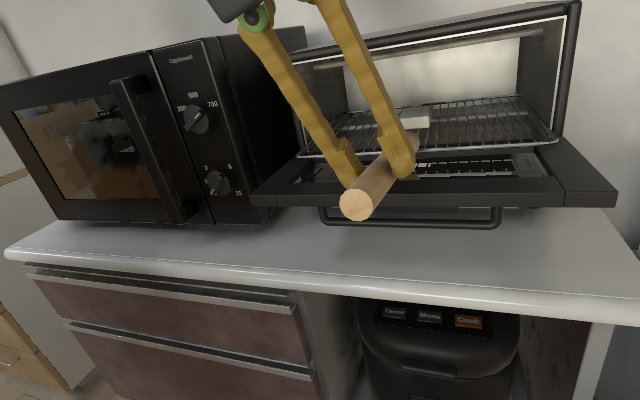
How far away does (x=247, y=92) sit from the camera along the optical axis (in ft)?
1.493

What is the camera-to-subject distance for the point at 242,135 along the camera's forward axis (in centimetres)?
44.4

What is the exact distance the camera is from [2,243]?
1.050 meters

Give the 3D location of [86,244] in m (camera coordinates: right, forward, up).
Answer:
(-0.407, 0.576, -0.077)

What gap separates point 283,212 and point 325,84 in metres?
0.226

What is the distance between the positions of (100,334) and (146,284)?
233 millimetres

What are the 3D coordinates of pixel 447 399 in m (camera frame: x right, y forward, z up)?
(0.180, 0.468, -0.282)

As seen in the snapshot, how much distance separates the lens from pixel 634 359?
0.693m

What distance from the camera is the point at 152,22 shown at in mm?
882

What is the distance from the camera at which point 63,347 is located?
121.4 centimetres

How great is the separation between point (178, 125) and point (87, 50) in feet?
2.704

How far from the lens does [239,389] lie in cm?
59.8

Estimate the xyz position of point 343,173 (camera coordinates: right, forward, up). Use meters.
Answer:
(0.019, 0.261, 0.021)

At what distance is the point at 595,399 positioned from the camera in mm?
883

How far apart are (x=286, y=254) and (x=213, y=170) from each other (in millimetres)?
153

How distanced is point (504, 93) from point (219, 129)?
1.598 ft

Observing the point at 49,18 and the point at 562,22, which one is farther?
the point at 49,18

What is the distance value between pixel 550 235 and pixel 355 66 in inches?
12.74

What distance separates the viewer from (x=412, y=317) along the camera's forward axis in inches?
18.92

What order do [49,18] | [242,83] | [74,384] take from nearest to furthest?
[242,83] < [49,18] < [74,384]

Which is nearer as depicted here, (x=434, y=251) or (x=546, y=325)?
(x=434, y=251)

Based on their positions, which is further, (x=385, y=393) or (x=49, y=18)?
(x=49, y=18)

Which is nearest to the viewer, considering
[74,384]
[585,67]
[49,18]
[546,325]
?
[546,325]
